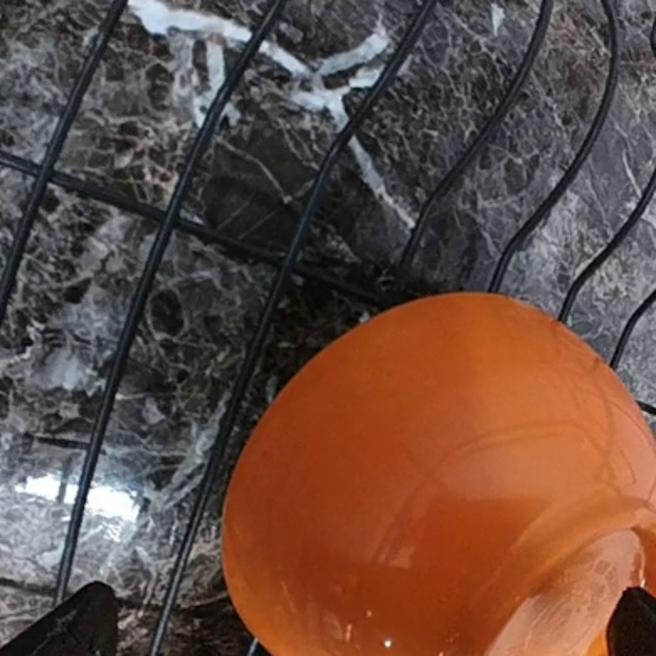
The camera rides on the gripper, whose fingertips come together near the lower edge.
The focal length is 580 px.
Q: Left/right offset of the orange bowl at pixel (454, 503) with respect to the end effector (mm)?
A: right 16
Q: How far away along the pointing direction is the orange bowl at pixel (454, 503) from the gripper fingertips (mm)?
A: 14
